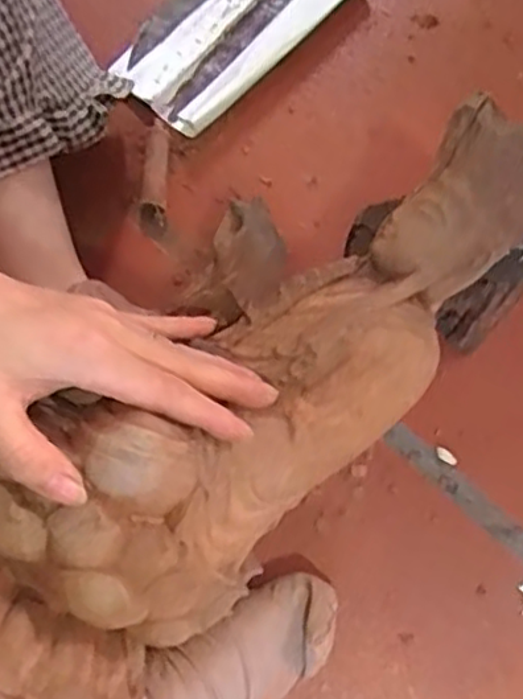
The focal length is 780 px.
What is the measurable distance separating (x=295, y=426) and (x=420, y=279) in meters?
0.104

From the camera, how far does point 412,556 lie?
0.555 m

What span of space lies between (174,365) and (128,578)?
10.0 centimetres

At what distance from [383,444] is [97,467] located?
28.6 centimetres

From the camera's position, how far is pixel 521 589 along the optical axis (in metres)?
0.547

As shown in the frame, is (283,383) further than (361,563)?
No

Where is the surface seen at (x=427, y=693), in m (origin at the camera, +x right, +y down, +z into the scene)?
(0.113, 0.235, 0.532)

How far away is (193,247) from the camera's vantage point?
610 millimetres

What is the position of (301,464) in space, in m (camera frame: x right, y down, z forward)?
(0.020, 0.057, 0.390)

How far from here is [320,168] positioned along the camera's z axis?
627mm

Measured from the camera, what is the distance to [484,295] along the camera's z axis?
500 mm

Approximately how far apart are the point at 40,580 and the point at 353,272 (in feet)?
0.769

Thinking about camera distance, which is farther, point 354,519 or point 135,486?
point 354,519

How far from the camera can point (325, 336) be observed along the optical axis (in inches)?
16.21

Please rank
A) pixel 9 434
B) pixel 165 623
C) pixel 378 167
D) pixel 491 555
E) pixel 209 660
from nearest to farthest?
pixel 9 434, pixel 165 623, pixel 209 660, pixel 491 555, pixel 378 167

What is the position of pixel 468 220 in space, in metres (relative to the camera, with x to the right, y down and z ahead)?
(0.108, -0.068, 0.412)

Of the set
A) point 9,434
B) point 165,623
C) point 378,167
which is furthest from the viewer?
point 378,167

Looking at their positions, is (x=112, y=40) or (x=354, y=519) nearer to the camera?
(x=354, y=519)

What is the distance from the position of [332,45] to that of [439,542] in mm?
408

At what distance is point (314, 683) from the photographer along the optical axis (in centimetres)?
53.5

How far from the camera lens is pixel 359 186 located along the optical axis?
62.1 cm

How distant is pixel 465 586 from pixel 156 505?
29.1 centimetres

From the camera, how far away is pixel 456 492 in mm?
569
